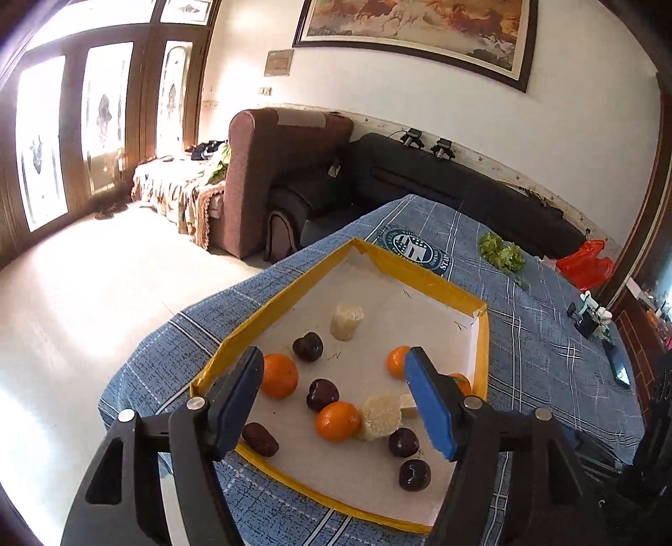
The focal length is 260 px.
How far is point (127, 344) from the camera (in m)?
0.910
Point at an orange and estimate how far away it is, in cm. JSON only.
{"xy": [338, 421], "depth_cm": 17.3}
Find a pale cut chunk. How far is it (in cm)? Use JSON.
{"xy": [380, 418], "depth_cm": 18.2}
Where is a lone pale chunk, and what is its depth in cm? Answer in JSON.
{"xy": [346, 321], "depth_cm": 26.4}
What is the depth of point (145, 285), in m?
1.221
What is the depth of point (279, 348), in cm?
24.5
